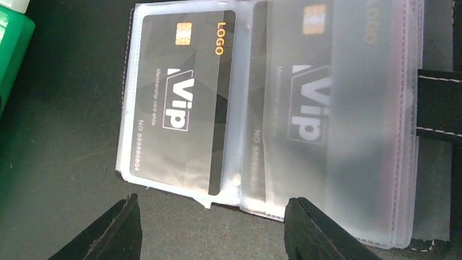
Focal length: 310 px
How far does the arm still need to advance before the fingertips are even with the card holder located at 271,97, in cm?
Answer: 4.6 centimetres
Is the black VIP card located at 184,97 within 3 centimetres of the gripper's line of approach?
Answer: Yes
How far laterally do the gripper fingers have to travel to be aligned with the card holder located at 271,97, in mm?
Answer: 24 millimetres to the right
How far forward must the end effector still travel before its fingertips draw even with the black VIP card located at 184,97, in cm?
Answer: 6.6 centimetres
